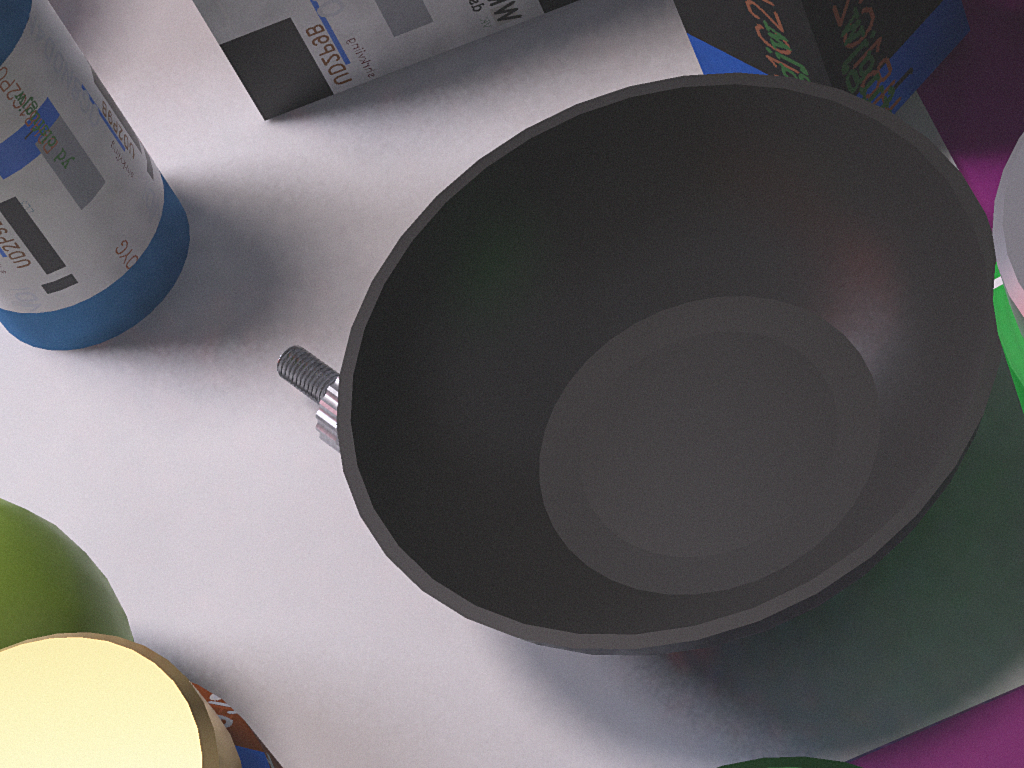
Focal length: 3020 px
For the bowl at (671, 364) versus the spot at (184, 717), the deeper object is the bowl at (671, 364).
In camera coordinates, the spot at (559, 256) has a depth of 625 mm.
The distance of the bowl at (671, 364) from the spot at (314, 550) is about 83 mm.
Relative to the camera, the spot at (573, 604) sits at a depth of 582 mm.
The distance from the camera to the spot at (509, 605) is 574 mm.
